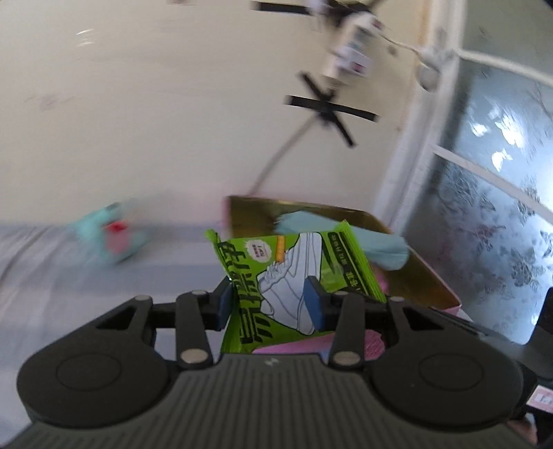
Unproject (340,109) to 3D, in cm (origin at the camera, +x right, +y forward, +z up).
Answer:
(14.2, 47.1, 22.8)

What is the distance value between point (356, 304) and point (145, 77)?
1.306 ft

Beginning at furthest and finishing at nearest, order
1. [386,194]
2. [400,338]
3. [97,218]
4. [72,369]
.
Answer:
[386,194]
[97,218]
[400,338]
[72,369]

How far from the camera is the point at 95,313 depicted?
0.755ft

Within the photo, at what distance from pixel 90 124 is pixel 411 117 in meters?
0.68

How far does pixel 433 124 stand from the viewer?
1.701ft

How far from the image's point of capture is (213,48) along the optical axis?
329mm

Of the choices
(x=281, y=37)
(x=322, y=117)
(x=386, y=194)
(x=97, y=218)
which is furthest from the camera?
(x=386, y=194)

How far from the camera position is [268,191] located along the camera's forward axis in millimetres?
503

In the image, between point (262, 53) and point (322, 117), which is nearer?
point (262, 53)

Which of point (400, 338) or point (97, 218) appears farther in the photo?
point (97, 218)

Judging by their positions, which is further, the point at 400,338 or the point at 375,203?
the point at 375,203

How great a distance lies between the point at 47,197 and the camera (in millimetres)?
320

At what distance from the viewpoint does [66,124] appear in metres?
0.29

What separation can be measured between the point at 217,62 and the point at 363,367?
0.42m

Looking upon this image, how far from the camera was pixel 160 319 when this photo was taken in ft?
0.29

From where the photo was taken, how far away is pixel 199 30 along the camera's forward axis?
0.998ft

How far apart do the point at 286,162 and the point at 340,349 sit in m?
0.45

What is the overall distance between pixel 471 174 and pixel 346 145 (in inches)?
12.27

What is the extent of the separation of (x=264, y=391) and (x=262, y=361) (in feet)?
0.04

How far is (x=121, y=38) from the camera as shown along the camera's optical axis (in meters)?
0.26

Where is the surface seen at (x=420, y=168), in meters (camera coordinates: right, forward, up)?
(0.384, 0.572, 0.140)

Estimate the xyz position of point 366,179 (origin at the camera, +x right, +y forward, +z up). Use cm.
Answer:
(23.7, 60.1, 10.9)
